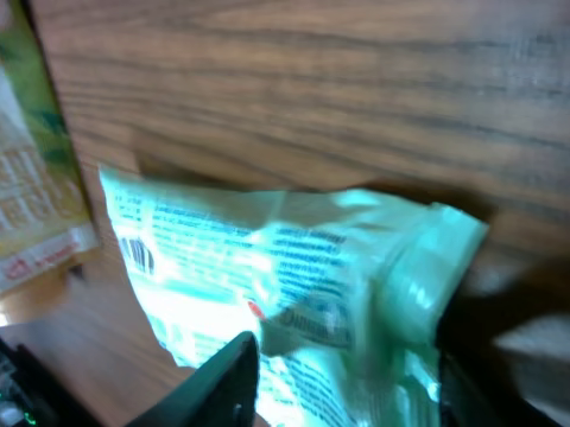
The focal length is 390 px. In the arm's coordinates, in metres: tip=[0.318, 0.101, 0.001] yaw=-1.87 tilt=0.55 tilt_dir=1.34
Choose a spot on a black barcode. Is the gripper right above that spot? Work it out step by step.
Black barcode: at (137, 253)
Where the gripper would land: (342, 353)
Gap right in the picture ≈ -0.084 m
Gap up in the picture ≈ 0.001 m
Picture right, in the arm's axes = (cos(yaw), sin(yaw)) = (cos(-1.87), sin(-1.87)) = (-0.295, -0.956)
Picture up, in the arm's axes = (-sin(yaw), cos(yaw)) = (0.956, -0.295)
Move = gap right · picture right + gap up · picture up = -0.084 · (-0.295, -0.956) + 0.001 · (0.956, -0.295) = (0.026, 0.080) m
New position = tip + move = (0.318, 0.101) + (0.026, 0.080) = (0.344, 0.181) m
Distance to move = √(0.026² + 0.080²) = 0.084 m
Lined up (within 0.02 m)? 0.084 ≥ 0.02, so no
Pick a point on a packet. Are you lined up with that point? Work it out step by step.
Packet: at (31, 236)
Where the gripper would land: (342, 353)
Gap right in the picture ≈ -0.159 m
Gap up in the picture ≈ -0.013 m, after correcting for the viewing angle (in raw pixels, the point is above the landing spot)
Picture right, in the arm's axes = (cos(yaw), sin(yaw)) = (cos(-1.87), sin(-1.87)) = (-0.295, -0.956)
Picture up, in the arm's axes = (-sin(yaw), cos(yaw)) = (0.956, -0.295)
Move = gap right · picture right + gap up · picture up = -0.159 · (-0.295, -0.956) + (-0.013) · (0.956, -0.295) = (0.034, 0.156) m
New position = tip + move = (0.318, 0.101) + (0.034, 0.156) = (0.352, 0.257) m
Distance to move = √(0.034² + 0.156²) = 0.160 m
Lined up (within 0.02 m)? 0.160 ≥ 0.02, so no
